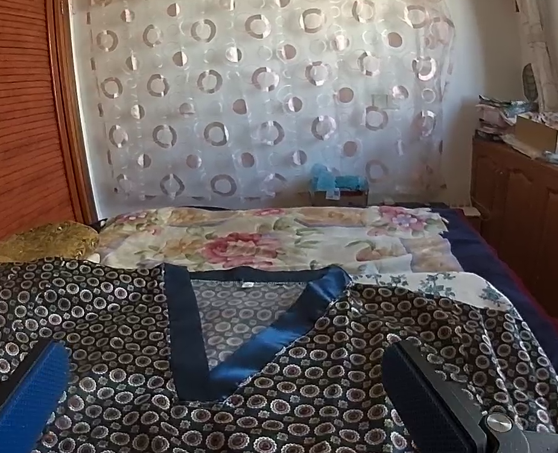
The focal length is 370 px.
Work out how much farther the point at (250,85) lies from the camera than the point at (503,285) does. Answer in meters. Return JSON.

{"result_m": 1.2}

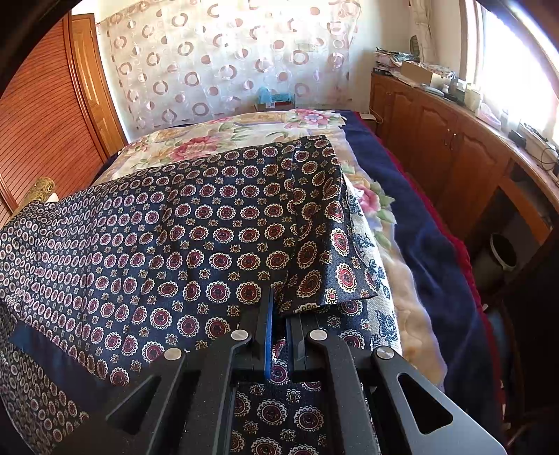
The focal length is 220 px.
Work out how much farther the point at (326,79) lies from the camera than the point at (256,276) does. Answer in meters. Return JSON.

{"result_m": 1.4}

